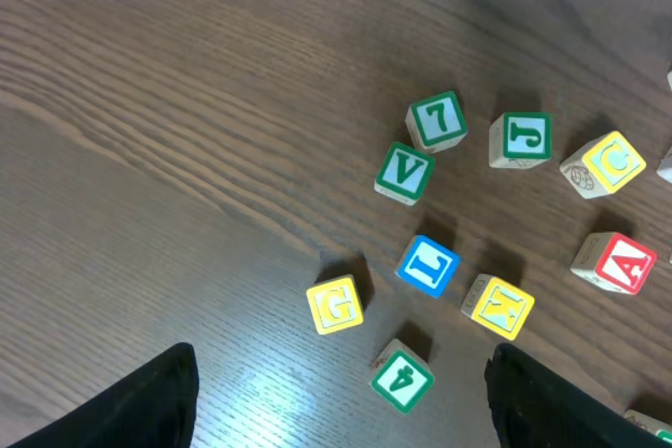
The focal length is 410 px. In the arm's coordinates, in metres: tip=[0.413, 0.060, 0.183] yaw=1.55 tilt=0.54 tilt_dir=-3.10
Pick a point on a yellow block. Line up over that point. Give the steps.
Yellow block: at (334, 303)
Spot straight below the gripper: (346, 299)
Gap right in the picture ≈ -0.008 m
Gap up in the picture ≈ -0.002 m
Picture right, in the arm's axes = (cos(yaw), sin(yaw)) = (cos(1.55), sin(1.55)) = (0.021, 1.000)
Picture up, in the arm's axes = (-sin(yaw), cos(yaw)) = (-1.000, 0.021)
Move = gap right · picture right + gap up · picture up = -0.008 · (0.021, 1.000) + (-0.002) · (-1.000, 0.021) = (0.002, -0.008) m
New position = tip + move = (0.413, 0.060) + (0.002, -0.008) = (0.415, 0.052) m
Distance to move = √(0.002² + (-0.008)²) = 0.008 m
Lined up to begin with (within 0.02 m)? 0.008 < 0.02, so yes
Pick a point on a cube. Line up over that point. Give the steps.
Cube: at (433, 118)
Spot straight below the gripper: (346, 299)
Gap right in the picture ≈ 0.056 m
Gap up in the picture ≈ 0.114 m
Picture right, in the arm's axes = (cos(yaw), sin(yaw)) = (cos(1.55), sin(1.55)) = (0.021, 1.000)
Picture up, in the arm's axes = (-sin(yaw), cos(yaw)) = (-1.000, 0.021)
Move = gap right · picture right + gap up · picture up = 0.056 · (0.021, 1.000) + 0.114 · (-1.000, 0.021) = (-0.113, 0.058) m
New position = tip + move = (0.413, 0.060) + (-0.113, 0.058) = (0.300, 0.118) m
Distance to move = √((-0.113)² + 0.058²) = 0.127 m
Lined up to begin with (within 0.02 m)? 0.127 ≥ 0.02, so no
